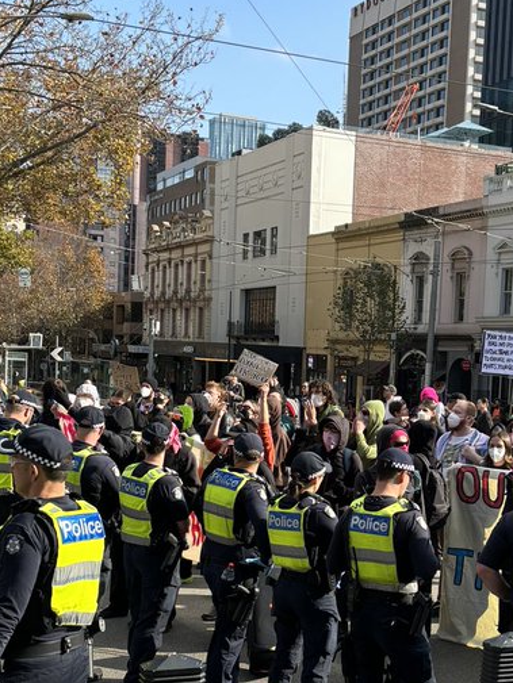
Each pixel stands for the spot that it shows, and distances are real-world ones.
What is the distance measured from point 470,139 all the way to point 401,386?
67.2 ft

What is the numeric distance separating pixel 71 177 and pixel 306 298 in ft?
114

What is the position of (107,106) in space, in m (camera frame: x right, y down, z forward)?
(-2.76, -4.41, 22.62)

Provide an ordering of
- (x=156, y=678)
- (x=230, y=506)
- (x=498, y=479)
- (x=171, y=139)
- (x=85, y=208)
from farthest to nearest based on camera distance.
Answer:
(x=85, y=208) > (x=171, y=139) > (x=498, y=479) > (x=230, y=506) > (x=156, y=678)

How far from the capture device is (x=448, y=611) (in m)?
9.92

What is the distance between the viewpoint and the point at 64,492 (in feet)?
15.6

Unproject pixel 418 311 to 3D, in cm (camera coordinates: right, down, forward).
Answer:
(740, -134, 5181)

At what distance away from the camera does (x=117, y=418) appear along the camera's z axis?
1211cm

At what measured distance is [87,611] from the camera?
460 cm

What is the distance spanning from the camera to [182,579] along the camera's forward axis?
7.99m

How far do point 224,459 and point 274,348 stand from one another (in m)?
54.0

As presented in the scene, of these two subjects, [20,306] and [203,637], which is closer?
[203,637]

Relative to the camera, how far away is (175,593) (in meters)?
7.72

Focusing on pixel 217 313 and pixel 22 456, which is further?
pixel 217 313

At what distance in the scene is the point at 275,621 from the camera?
24.2ft

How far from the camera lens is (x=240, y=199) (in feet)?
224

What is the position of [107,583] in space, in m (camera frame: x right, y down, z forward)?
(-1.20, 1.97, 9.33)

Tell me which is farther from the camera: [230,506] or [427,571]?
[230,506]

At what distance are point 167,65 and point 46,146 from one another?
3294mm

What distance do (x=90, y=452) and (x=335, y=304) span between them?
45.0m

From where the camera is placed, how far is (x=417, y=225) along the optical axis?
5203cm

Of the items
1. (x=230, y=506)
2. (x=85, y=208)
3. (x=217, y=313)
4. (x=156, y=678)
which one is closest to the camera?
(x=156, y=678)

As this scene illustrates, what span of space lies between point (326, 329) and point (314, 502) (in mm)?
51675
